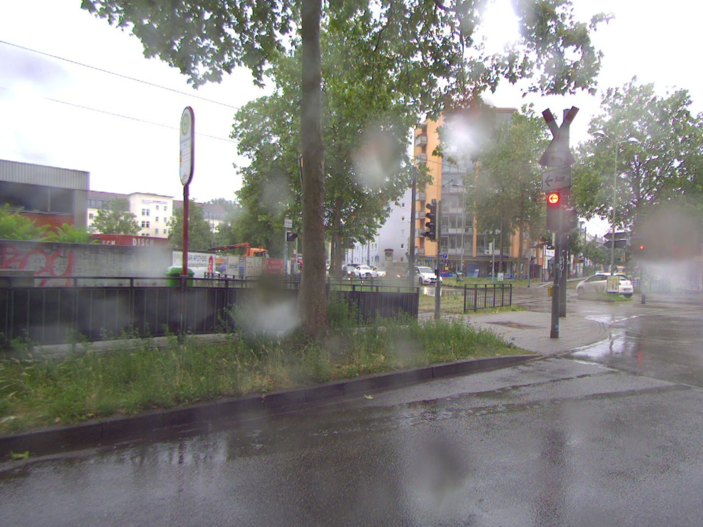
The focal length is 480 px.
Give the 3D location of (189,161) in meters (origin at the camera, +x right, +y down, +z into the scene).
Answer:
(-2.45, -1.49, 7.36)

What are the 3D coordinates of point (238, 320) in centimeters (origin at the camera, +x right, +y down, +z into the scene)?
(-148, 72, 632)

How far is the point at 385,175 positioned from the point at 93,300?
85.2ft

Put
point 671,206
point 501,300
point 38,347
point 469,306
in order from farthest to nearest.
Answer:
1. point 671,206
2. point 501,300
3. point 469,306
4. point 38,347

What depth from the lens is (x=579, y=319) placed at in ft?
43.6

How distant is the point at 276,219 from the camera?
143ft

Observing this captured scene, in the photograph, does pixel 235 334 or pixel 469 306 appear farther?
pixel 469 306

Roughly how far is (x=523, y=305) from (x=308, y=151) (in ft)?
45.7

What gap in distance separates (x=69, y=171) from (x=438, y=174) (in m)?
52.4

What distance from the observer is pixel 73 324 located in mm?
6486

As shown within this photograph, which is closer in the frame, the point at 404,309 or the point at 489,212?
the point at 404,309

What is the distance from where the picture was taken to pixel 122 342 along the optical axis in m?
6.31

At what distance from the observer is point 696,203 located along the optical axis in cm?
3259

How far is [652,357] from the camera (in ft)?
25.2

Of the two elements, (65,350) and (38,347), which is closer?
(65,350)

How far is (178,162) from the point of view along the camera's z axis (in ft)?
24.9

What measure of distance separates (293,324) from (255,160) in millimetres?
21220

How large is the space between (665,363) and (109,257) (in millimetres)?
17146

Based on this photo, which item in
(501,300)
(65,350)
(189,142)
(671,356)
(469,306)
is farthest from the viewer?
(501,300)

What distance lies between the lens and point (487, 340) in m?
8.62

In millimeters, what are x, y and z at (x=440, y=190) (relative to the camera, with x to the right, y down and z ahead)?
(12689, -9900, 66747)

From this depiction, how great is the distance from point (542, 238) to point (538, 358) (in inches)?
150

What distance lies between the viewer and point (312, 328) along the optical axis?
700cm
